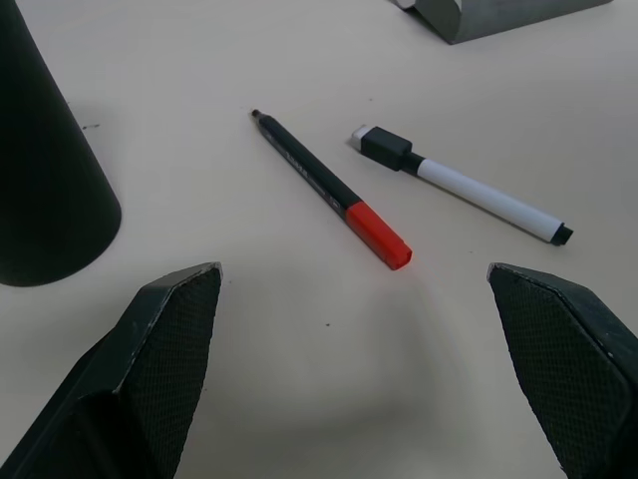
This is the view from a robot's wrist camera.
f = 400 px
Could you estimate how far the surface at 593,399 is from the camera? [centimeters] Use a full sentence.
The range from the camera to the surface at 593,399 is 6.3 centimeters.
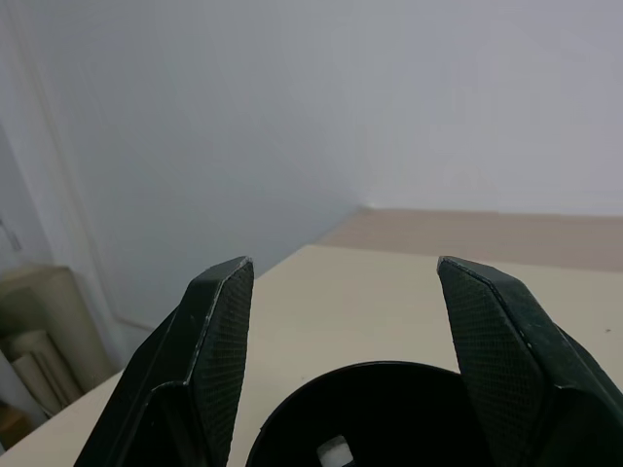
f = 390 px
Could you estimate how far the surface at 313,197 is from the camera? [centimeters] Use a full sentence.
The range from the camera to the surface at 313,197 is 80.6 centimeters.
